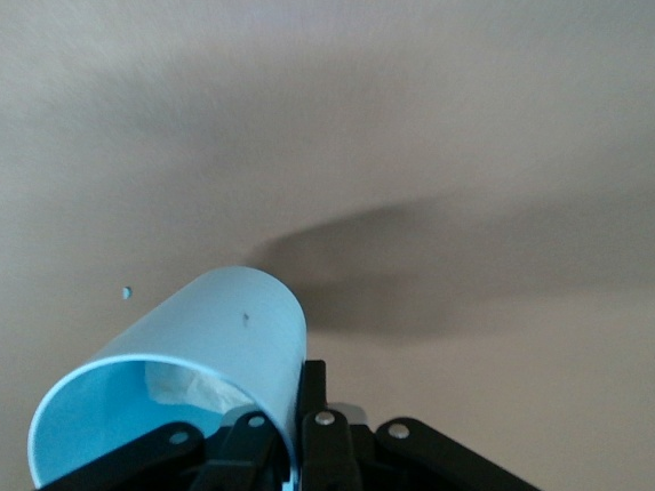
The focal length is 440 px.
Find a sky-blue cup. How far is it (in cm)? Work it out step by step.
Position in the image: (222, 344)
Edge pixels: (65, 376), (298, 380)
Size in pixels = √((298 − 65)² + (380 − 376)²) = 233 px
Actual size ≈ 6.6 cm
Depth = focal length × actual size / size in pixels = 440 × 6.6 / 233 = 12.5 cm
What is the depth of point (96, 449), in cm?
15.0
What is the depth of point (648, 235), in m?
0.190
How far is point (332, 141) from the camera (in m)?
0.190
